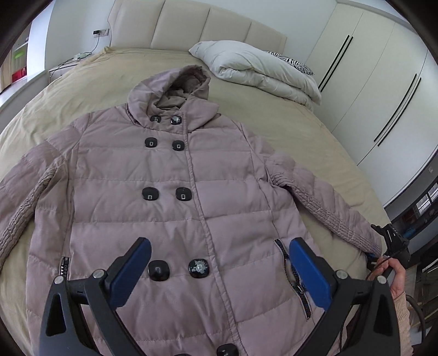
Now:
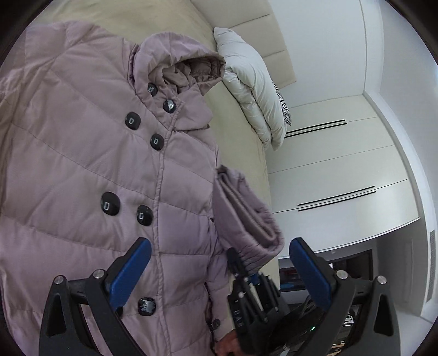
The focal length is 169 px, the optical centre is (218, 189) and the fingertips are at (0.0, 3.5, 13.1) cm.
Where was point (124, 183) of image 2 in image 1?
[159, 178]
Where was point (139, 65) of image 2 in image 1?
[134, 112]
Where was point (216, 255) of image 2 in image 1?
[281, 209]
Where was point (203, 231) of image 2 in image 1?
[252, 190]
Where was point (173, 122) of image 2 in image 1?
[185, 127]
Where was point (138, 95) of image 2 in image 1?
[146, 127]
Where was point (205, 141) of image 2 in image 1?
[223, 126]
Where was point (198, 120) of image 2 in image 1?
[205, 115]
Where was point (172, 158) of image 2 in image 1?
[198, 149]
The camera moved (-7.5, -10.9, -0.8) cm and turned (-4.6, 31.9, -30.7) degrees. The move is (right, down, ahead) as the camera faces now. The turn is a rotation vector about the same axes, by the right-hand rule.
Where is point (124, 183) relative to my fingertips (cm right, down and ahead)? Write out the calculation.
Same point in image 1: (159, 178)
Lens distortion: noticeable, but triangulation still works here
With the camera's turn undone = (159, 178) rotated by (4.6, -31.9, 30.7) degrees = (42, 80)
Parallax in y = 80 - 183 = -103 px
Pixels from centre = 80 - 189 = -109 px
Depth = (focal length * move down - pixels from centre * move ahead) / parallax = (169 * (-10.9) - (-109) * (-0.8)) / (-103) = (-1842.1 - 87.2) / (-103) = -1929.3 / (-103) = 18.7 cm
Right of the camera: about -11.6 cm
Down from the camera: about -0.7 cm
Offset = (right, down, depth) - fingertips = (-11.6, -0.7, 18.7) - (0.0, 3.5, 13.1) = (-11.6, -4.2, 5.6) cm
Between the fingers? no
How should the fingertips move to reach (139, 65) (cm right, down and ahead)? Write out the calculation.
Same point in image 1: (134, 112)
Lens distortion: noticeable, but triangulation still works here
With the camera's turn undone = (134, 112) rotated by (4.6, -31.9, 30.7) degrees = (53, -38)
Parallax in y = -38 - 65 = -103 px
Pixels from centre = -38 - 189 = -227 px
Depth = (focal length * move down - pixels from centre * move ahead) / parallax = (169 * (-10.9) - (-227) * (-0.8)) / (-103) = (-1842.1 - 181.6) / (-103) = -2023.7 / (-103) = 19.6 cm
Right of the camera: about -12.8 cm
Down from the camera: about -20.0 cm
Offset = (right, down, depth) - fingertips = (-12.8, -20.0, 19.6) - (0.0, 3.5, 13.1) = (-12.8, -23.5, 6.5) cm
Between the fingers? no
